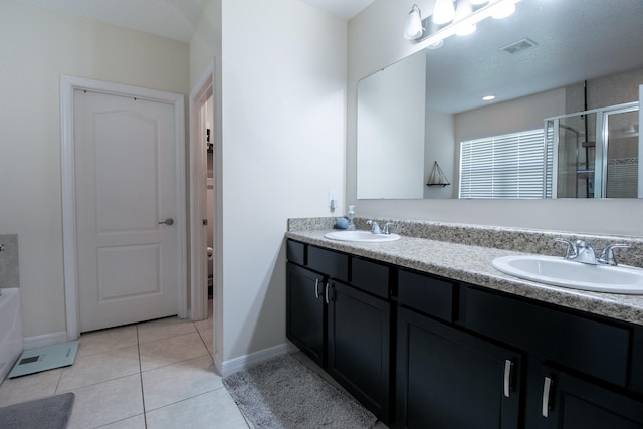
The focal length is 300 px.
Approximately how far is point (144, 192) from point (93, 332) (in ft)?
4.00

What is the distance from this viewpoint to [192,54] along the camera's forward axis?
263 centimetres

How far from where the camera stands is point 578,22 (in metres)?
1.25

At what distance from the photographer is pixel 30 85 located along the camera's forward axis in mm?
2178

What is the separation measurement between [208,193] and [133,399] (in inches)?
86.5

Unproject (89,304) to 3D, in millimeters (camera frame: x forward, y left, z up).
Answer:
(2490, 1897, -741)

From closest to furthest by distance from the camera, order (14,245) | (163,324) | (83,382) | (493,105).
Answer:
(493,105) < (83,382) < (14,245) < (163,324)

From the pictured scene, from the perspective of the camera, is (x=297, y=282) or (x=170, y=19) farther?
(x=170, y=19)

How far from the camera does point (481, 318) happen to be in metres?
0.98

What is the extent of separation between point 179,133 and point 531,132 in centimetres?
263

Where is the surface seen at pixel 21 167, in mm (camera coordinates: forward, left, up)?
(2170, 2140, 337)

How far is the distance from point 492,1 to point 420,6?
17.8 inches

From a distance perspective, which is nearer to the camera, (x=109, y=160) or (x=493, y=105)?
(x=493, y=105)

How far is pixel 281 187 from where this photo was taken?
6.86 ft

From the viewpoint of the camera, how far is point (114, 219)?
8.40 feet

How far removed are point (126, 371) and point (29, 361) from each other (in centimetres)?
70

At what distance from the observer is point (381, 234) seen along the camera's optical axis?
1.97 meters

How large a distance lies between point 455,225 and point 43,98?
2.96m

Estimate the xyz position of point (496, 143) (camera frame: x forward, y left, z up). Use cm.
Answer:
(154, -89, 36)

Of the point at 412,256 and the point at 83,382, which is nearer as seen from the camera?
the point at 412,256

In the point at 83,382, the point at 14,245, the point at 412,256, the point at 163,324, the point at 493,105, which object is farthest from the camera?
the point at 163,324

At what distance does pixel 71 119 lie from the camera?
2.33m

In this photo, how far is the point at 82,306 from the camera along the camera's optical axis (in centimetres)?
246
